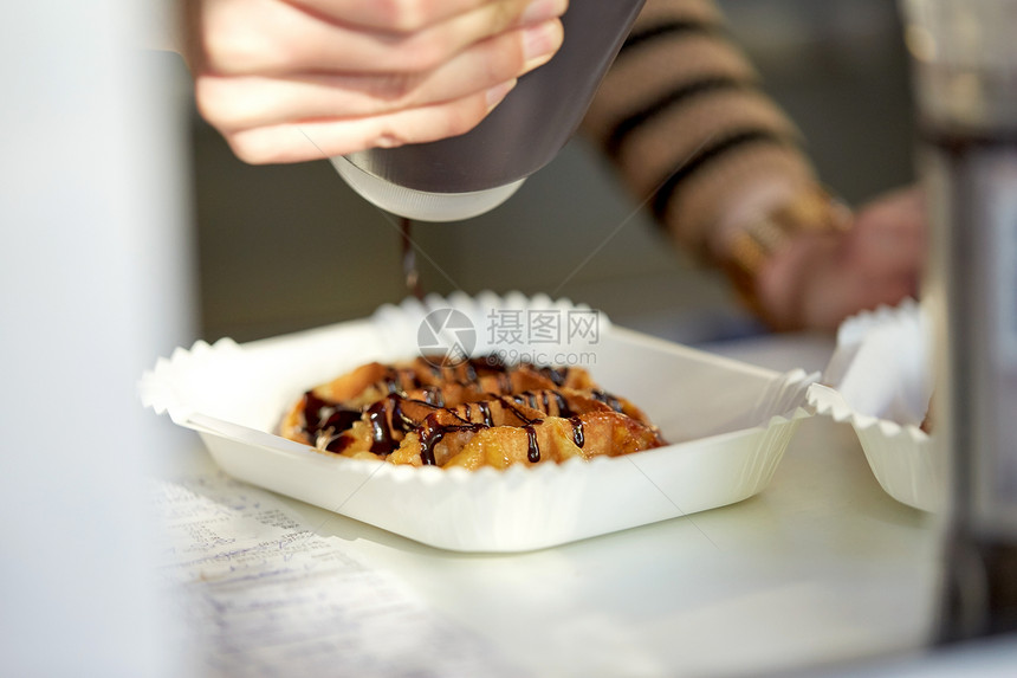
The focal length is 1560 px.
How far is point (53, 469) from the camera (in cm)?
31.2
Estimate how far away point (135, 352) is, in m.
0.31
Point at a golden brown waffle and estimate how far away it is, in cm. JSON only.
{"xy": [468, 417], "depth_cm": 46.5}
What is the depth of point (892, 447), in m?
0.43
